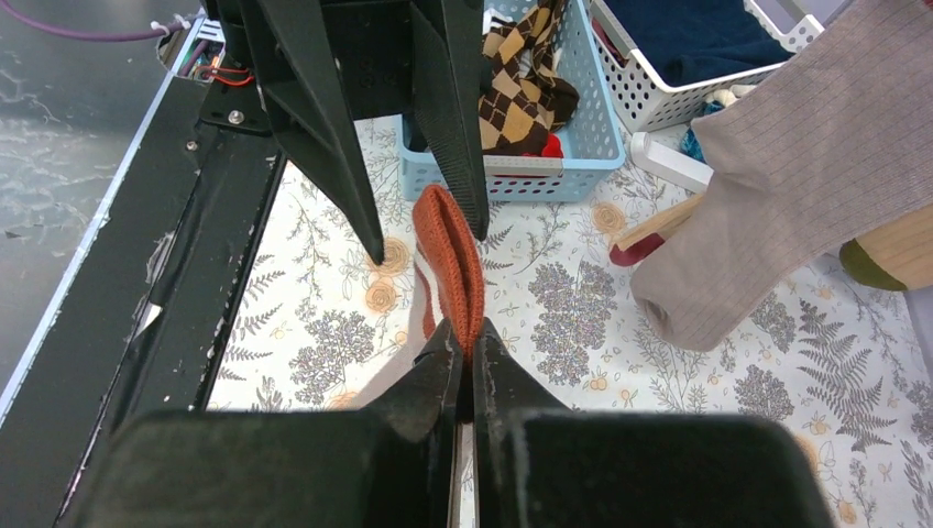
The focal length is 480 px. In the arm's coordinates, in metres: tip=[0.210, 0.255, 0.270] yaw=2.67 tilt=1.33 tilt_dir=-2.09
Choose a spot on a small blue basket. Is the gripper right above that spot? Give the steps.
Small blue basket: pixel (523, 178)
Going straight down, the gripper lands at: (468, 327)
Offset right in the picture ≈ 0.092 m
Offset up in the picture ≈ 0.224 m
Picture right, in the arm's axes = (cos(yaw), sin(yaw)) = (cos(2.67), sin(2.67)) = (-0.891, 0.454)
Picture up, in the arm's axes = (-sin(yaw), cos(yaw)) = (-0.454, -0.891)
Move = offset right · picture right + offset up · picture up = 0.092 · (-0.891, 0.454) + 0.224 · (-0.454, -0.891) = (-0.184, -0.158) m
New position = tip + move = (0.210, 0.255) + (-0.184, -0.158) = (0.026, 0.097) m
Length of the move = √((-0.184)² + (-0.158)²) = 0.243 m
Lined up (within 0.02 m)? 0.243 ≥ 0.02, so no
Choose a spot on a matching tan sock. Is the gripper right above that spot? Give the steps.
Matching tan sock: pixel (818, 151)
Going straight down, the gripper lands at: (468, 327)
Offset right in the picture ≈ 0.156 m
Offset up in the picture ≈ 0.090 m
Picture right, in the arm's axes = (cos(yaw), sin(yaw)) = (cos(2.67), sin(2.67)) = (-0.891, 0.454)
Picture up, in the arm's axes = (-sin(yaw), cos(yaw)) = (-0.454, -0.891)
Move = offset right · picture right + offset up · picture up = 0.156 · (-0.891, 0.454) + 0.090 · (-0.454, -0.891) = (-0.180, -0.009) m
New position = tip + move = (0.210, 0.255) + (-0.180, -0.009) = (0.030, 0.246) m
Length of the move = √((-0.180)² + (-0.009)²) = 0.180 m
Lined up (within 0.02 m)? 0.180 ≥ 0.02, so no
